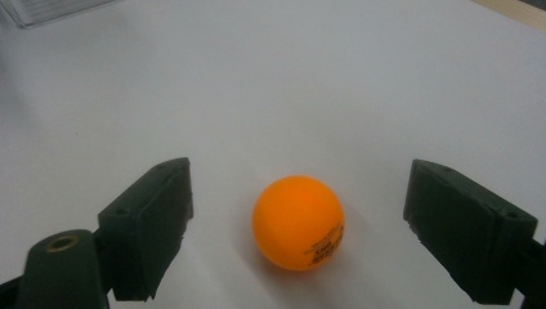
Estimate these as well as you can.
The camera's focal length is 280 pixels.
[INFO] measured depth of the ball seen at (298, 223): 10.8 centimeters
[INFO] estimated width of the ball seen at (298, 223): 3.7 centimeters
